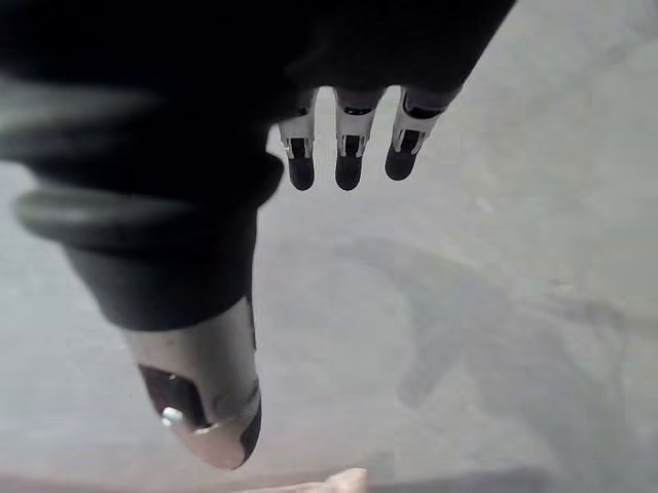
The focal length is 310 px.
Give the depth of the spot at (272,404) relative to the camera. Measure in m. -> Around 0.19 m
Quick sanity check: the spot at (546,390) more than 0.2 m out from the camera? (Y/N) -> Y
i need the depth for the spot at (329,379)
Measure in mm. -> Around 208 mm
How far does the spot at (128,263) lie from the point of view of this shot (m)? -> Around 0.05 m
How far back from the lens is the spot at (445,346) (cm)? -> Around 24 cm
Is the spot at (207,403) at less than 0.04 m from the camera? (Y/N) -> N
